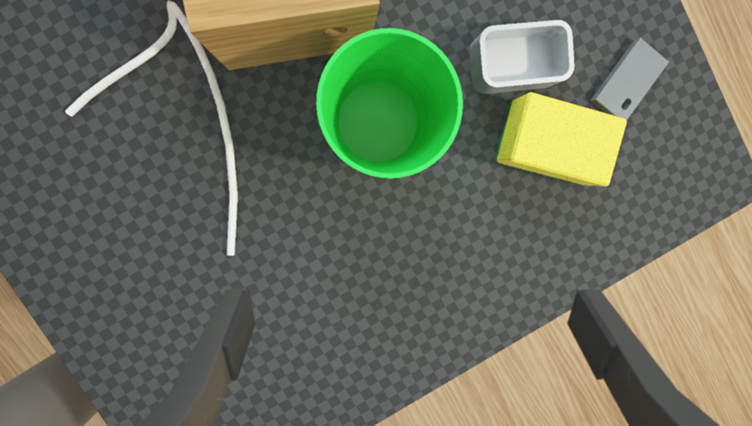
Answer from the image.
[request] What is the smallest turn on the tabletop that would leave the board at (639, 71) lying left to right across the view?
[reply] about 54°
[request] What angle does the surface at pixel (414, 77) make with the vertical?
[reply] about 9°
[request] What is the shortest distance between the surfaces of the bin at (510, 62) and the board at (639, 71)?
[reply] about 3.8 centimetres
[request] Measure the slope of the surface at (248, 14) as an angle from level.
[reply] about 0°
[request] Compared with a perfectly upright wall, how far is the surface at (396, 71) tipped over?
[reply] about 10°
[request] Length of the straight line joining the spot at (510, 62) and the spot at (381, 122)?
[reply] about 12.3 centimetres
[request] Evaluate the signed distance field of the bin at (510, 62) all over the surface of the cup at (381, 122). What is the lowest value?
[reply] about 4.7 centimetres
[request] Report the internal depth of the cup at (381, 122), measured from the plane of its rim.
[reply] about 9.1 centimetres
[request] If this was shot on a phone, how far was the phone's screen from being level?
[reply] about 7°
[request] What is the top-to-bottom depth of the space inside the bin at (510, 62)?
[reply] about 2.6 centimetres
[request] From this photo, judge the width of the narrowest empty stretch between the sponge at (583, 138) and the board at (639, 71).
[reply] about 1.3 centimetres
